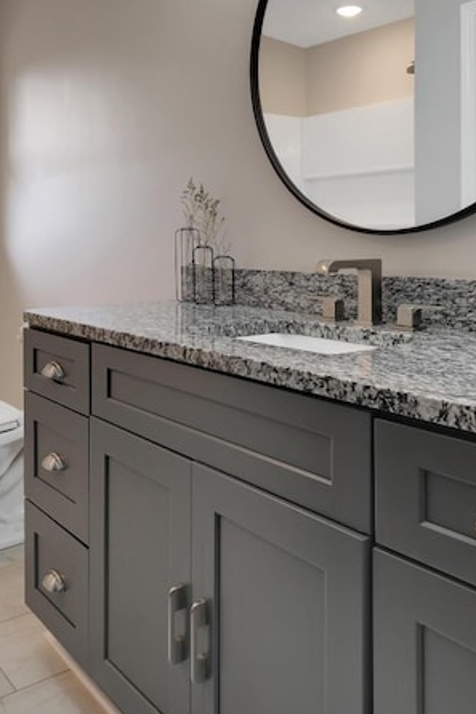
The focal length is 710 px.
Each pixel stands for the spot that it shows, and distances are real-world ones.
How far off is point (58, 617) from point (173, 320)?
0.81 m

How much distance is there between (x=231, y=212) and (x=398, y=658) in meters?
1.45

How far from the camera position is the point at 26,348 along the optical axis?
6.19 ft

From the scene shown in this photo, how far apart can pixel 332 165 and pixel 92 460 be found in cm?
92

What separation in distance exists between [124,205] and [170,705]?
5.67ft

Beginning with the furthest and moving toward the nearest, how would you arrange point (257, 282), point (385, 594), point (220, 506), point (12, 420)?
point (12, 420) → point (257, 282) → point (220, 506) → point (385, 594)

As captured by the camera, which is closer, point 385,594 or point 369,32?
point 385,594

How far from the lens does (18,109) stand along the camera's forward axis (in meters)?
3.36

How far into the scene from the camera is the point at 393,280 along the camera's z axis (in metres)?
1.66

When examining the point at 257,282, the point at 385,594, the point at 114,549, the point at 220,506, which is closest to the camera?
the point at 385,594

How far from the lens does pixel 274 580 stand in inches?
46.2

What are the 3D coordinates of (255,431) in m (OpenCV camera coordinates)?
(0.03, 0.11, 1.18)

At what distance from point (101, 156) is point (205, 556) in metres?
1.90

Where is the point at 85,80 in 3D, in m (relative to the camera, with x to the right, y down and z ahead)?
(-0.63, -1.15, 2.79)

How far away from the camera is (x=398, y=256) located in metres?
1.67

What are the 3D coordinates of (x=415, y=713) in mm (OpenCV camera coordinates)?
(215, 429, 960)

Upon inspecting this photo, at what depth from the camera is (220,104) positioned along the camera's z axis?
2.13m

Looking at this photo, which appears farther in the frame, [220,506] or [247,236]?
[247,236]

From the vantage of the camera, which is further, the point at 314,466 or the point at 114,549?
the point at 114,549

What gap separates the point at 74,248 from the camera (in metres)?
2.99

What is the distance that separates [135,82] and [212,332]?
139 centimetres

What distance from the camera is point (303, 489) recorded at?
3.58ft

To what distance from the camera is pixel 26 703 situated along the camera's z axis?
1829mm
